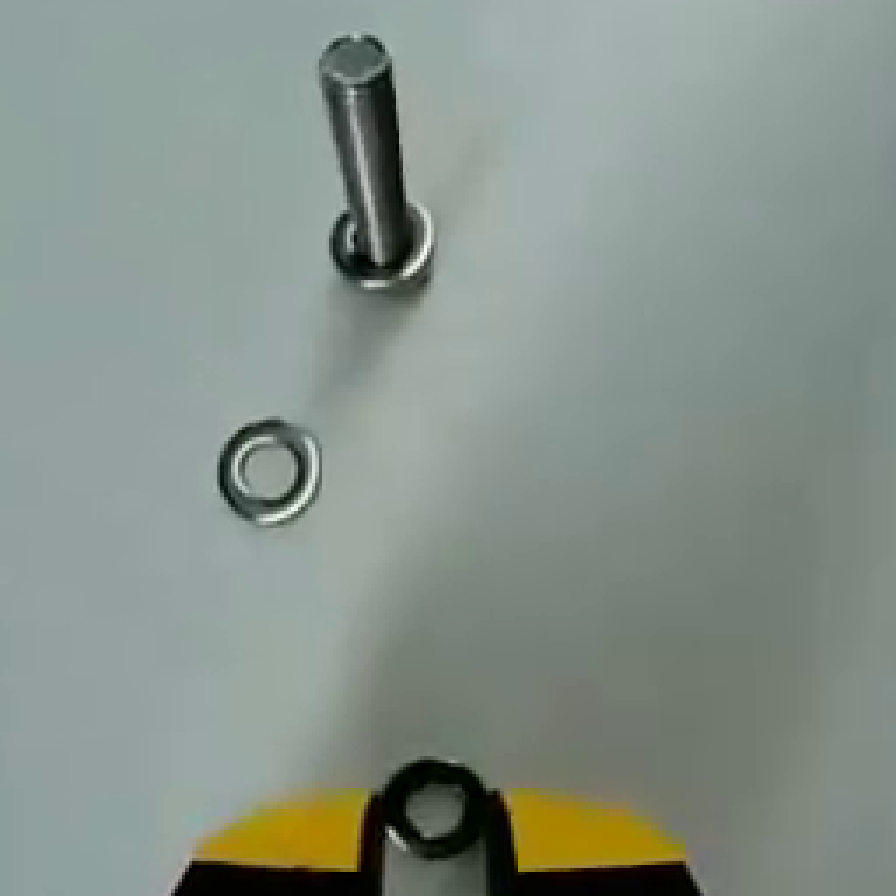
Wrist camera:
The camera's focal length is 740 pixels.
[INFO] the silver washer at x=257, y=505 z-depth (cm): 13.6
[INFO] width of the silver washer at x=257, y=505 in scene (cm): 2.0
